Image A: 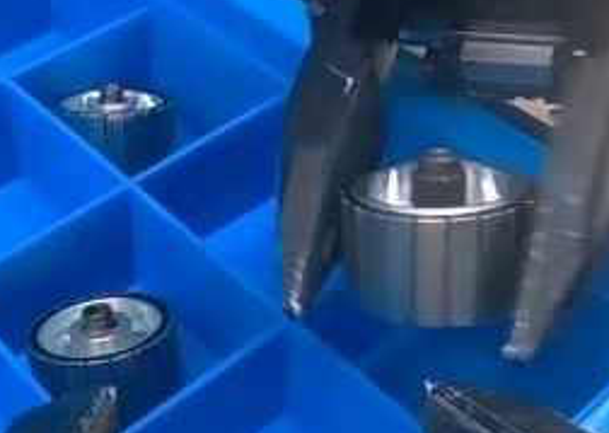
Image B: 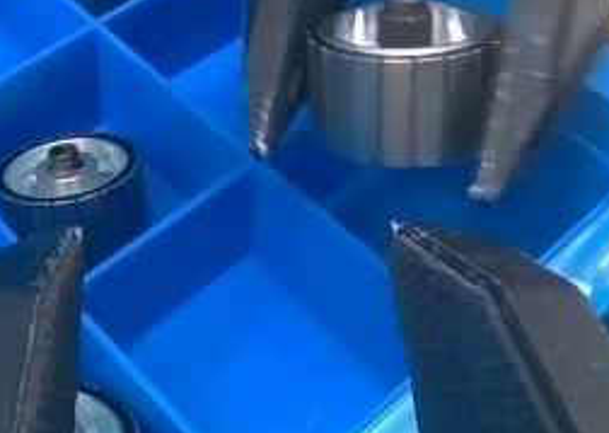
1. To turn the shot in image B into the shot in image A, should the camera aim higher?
Yes.
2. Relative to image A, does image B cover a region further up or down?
Down.
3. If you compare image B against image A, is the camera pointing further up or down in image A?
Up.
